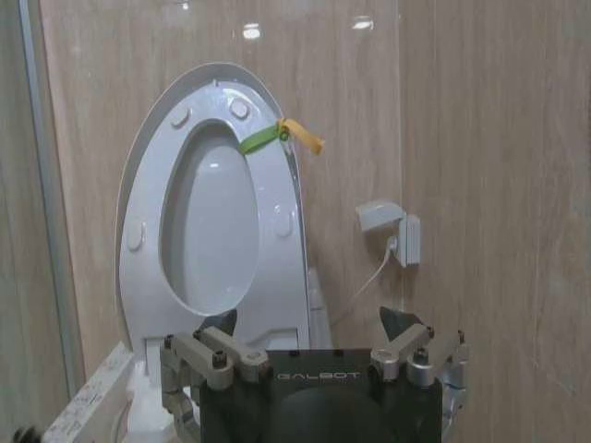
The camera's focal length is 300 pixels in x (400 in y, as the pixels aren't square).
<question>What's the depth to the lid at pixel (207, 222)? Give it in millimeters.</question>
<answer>649 millimeters</answer>
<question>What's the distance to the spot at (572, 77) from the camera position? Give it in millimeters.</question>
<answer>324 millimeters</answer>
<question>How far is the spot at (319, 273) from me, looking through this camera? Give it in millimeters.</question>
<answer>919 millimeters</answer>
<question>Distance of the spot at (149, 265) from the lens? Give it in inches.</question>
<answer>22.9 inches</answer>
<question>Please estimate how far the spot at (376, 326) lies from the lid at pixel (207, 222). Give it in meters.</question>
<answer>0.559 meters</answer>
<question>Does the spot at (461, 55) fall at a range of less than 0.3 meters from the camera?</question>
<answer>No</answer>
